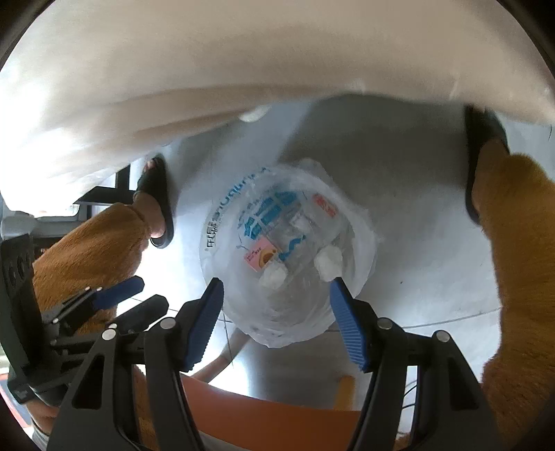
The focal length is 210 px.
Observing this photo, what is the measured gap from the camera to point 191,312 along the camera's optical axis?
3.31 inches

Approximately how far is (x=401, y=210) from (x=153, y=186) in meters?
0.637

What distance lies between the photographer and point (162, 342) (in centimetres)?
6.2

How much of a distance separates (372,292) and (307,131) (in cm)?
35.6

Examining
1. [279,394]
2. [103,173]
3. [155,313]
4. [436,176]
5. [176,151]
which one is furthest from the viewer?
[176,151]

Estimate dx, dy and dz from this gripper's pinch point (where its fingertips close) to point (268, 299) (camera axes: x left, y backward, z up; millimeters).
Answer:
(12, -247, -89)

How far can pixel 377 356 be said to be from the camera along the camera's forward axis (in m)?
0.062

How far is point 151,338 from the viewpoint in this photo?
63 millimetres

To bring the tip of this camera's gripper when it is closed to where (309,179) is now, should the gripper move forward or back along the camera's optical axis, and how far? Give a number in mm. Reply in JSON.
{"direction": "forward", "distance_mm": 130}

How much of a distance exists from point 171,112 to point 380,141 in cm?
38.5

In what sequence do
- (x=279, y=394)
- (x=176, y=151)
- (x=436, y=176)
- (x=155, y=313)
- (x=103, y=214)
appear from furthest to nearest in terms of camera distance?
(x=176, y=151), (x=279, y=394), (x=103, y=214), (x=436, y=176), (x=155, y=313)

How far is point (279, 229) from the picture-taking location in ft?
1.387

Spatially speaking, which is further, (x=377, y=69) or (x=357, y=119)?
(x=357, y=119)

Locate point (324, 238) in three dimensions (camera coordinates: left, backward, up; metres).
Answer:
(-0.089, -0.371, -0.015)

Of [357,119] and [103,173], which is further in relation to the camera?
[357,119]

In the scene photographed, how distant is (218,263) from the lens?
1.124 feet

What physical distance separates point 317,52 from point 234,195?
0.263 m

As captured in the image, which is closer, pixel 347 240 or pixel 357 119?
pixel 347 240

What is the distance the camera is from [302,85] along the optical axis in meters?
0.094

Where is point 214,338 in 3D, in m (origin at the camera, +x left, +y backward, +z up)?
(0.170, -0.528, -0.302)

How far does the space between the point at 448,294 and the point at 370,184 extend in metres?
0.283

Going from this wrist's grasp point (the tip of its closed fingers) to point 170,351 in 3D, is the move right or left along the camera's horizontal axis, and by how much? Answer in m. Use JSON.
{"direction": "left", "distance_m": 0.038}

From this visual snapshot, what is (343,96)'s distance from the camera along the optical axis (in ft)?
1.247

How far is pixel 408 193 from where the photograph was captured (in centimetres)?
34.4

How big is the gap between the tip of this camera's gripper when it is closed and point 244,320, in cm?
20.7

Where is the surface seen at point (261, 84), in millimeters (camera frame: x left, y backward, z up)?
(7, -94, 77)

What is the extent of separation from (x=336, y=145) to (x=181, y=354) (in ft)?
1.398
